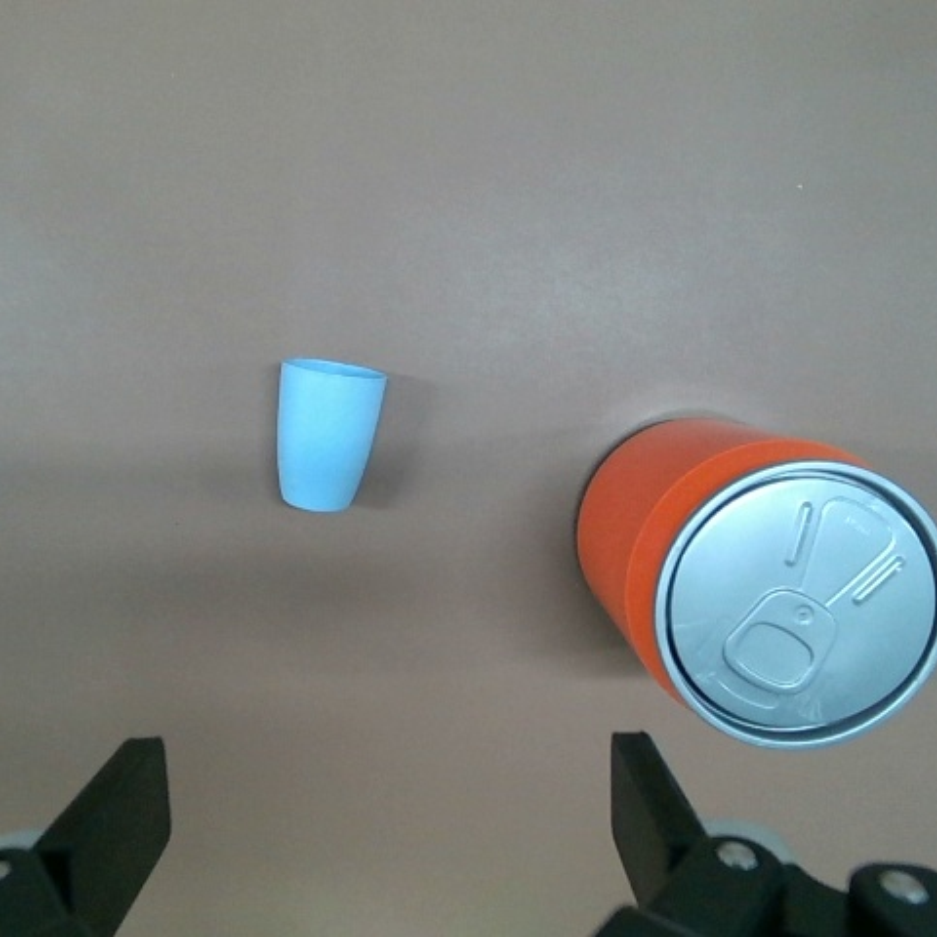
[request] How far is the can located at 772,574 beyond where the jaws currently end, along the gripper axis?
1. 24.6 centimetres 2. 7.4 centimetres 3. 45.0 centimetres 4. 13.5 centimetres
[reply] 1. 24.6 centimetres
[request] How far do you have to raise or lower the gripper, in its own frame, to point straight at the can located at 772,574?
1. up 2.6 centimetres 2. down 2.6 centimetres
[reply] 2. down 2.6 centimetres
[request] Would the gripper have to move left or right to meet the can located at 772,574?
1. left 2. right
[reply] 2. right
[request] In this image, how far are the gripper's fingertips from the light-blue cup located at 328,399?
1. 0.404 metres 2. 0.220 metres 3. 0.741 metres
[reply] 1. 0.404 metres
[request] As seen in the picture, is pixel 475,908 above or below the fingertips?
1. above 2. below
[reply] 2. below
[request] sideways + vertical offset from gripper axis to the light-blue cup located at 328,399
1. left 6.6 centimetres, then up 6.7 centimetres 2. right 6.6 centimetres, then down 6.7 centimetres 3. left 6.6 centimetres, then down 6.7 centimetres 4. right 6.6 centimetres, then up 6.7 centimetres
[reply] 1. left 6.6 centimetres, then up 6.7 centimetres
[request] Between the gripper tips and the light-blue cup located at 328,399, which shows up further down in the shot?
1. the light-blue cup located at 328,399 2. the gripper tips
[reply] 2. the gripper tips
